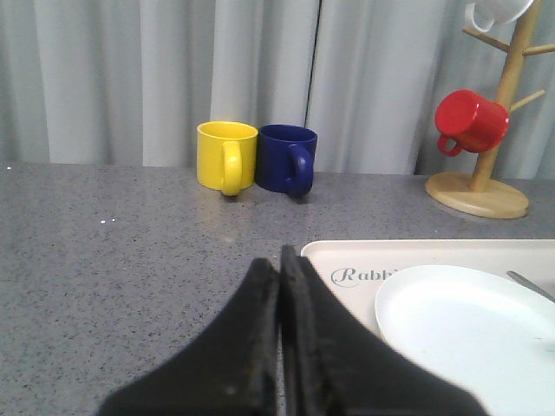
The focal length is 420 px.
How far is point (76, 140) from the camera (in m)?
0.647
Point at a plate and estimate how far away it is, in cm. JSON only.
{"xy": [473, 327], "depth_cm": 38.7}
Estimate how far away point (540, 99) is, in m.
0.718
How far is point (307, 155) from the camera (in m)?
0.575
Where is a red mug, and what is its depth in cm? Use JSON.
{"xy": [469, 119], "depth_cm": 55.6}
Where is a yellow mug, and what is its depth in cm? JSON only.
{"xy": [226, 149], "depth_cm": 57.1}
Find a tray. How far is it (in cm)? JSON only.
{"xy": [353, 268], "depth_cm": 45.7}
